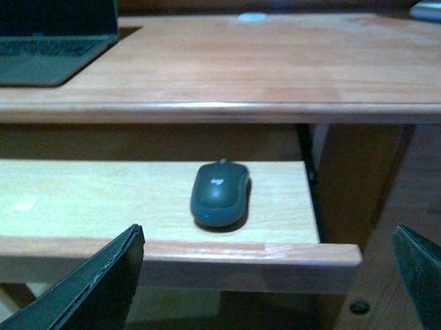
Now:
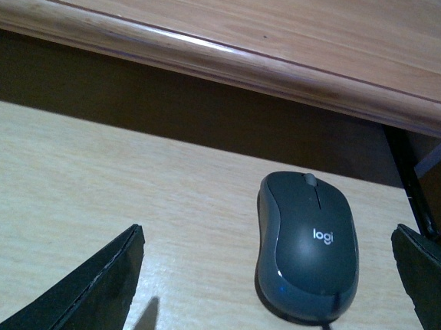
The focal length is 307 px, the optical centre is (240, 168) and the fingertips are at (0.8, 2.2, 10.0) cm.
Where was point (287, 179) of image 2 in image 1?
[209, 165]
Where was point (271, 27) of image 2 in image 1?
[190, 88]
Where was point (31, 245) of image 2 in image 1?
[81, 217]
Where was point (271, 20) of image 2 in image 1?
[192, 84]
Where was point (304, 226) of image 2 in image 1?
[209, 180]
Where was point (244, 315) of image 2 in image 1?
[186, 232]
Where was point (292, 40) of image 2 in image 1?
[200, 91]
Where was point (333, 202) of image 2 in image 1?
[229, 167]
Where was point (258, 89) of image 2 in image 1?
[184, 120]
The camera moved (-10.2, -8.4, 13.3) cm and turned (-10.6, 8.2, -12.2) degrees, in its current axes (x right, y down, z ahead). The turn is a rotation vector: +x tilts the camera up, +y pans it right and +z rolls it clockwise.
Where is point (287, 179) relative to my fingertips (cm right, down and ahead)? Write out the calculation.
Same point in image 1: (209, 165)
Lens distortion: small
With the camera's turn undone = (209, 165) rotated by (10.6, -8.2, 12.2) degrees = (170, 95)
Parallax in x = 170 − 287 = -117 px
Pixels from centre = 170 − 240 = -70 px
Depth = (focal length × move right − pixels from centre × move ahead) / parallax = (307 × (-10.2) − (-70) × 13.3) / (-117) = (-3131.4 − (-931)) / (-117) = -2200.4 / (-117) = 18.8 cm
Right of the camera = (x − centre x) × depth / focal length = (287 − 240) × 18.8 / 307 = 2.9 cm
Down from the camera = (y − centre y) × depth / focal length = (179 − 168) × 18.8 / 307 = 0.7 cm
From the fingertips = (right, down, depth) − fingertips = (2.9, 0.7, 18.8) − (0.8, 2.2, 10.0) = (2.1, -1.5, 8.8) cm
Between the fingers? no
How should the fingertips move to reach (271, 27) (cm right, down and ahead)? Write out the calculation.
Same point in image 1: (190, 88)
Lens distortion: small
With the camera's turn undone = (190, 88) rotated by (10.6, -8.2, 12.2) degrees = (165, 5)
Parallax in x = 165 − 271 = -106 px
Pixels from centre = 165 − 240 = -75 px
Depth = (focal length × move right − pixels from centre × move ahead) / parallax = (307 × (-10.2) − (-75) × 13.3) / (-106) = (-3131.4 − (-997.5)) / (-106) = -2133.9 / (-106) = 20.1 cm
Right of the camera = (x − centre x) × depth / focal length = (271 − 240) × 20.1 / 307 = 2.0 cm
Down from the camera = (y − centre y) × depth / focal length = (27 − 168) × 20.1 / 307 = -9.2 cm
From the fingertips = (right, down, depth) − fingertips = (2.0, -9.2, 20.1) − (0.8, 2.2, 10.0) = (1.2, -11.4, 10.1) cm
Between the fingers? no
